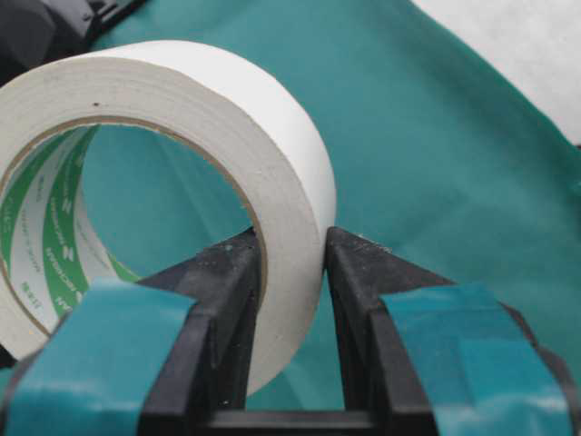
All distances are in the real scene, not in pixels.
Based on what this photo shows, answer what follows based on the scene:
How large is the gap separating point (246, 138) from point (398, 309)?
0.200 ft

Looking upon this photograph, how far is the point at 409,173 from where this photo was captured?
426 millimetres

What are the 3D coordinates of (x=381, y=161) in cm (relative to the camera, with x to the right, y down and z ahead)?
(7.7, -4.0, 43.8)

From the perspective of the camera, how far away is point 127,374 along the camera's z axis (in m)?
0.070

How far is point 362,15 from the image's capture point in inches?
19.71

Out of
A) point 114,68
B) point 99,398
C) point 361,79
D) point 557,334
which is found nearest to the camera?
point 99,398

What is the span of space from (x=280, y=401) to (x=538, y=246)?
19.6cm

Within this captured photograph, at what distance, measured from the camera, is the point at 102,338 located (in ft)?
0.253

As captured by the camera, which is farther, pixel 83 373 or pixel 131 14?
pixel 131 14

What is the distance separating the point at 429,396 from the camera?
0.066 m

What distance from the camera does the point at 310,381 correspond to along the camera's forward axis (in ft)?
1.251

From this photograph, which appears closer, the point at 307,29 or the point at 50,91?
the point at 50,91

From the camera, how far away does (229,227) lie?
452mm

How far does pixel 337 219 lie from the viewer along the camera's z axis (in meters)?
0.428

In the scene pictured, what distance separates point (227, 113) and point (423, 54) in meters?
0.369

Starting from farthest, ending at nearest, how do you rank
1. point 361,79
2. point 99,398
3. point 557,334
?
point 361,79 → point 557,334 → point 99,398

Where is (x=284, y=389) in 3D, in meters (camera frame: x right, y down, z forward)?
(0.003, 0.117, 0.385)

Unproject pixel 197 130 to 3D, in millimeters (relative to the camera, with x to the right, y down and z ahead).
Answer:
(-19, -19, 132)

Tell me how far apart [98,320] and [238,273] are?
0.032 m

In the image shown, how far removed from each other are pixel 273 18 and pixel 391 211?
0.226 m

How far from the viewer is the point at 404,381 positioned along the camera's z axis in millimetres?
69

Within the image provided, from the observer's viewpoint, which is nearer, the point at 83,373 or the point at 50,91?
the point at 83,373

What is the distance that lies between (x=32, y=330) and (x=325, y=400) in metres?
0.251
